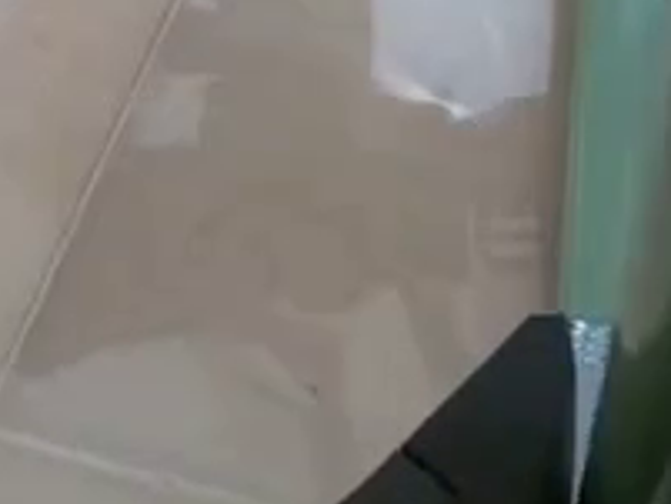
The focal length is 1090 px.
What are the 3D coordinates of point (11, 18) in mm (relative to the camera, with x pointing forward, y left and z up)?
(192, 54, 40)

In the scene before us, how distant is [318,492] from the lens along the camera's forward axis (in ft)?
0.701

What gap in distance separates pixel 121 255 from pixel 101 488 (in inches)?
1.71

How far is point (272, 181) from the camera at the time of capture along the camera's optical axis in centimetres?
20.1

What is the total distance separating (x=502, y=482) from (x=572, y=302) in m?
0.140

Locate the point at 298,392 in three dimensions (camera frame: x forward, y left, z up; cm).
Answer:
(20.9, 0.6, -2.6)

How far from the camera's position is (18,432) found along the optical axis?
207 mm

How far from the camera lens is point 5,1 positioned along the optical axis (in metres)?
0.192

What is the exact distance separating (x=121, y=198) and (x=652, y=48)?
0.100 metres

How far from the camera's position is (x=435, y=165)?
20.2 cm

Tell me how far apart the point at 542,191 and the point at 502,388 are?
0.406ft

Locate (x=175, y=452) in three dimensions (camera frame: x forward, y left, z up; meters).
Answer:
(0.210, 0.028, -0.036)

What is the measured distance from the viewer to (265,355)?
0.207m

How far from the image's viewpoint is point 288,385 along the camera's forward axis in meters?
0.209

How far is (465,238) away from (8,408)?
3.43 inches

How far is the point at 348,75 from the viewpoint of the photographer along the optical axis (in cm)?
19.8

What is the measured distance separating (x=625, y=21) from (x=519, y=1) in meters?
0.020

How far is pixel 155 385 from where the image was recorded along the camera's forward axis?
0.679 feet
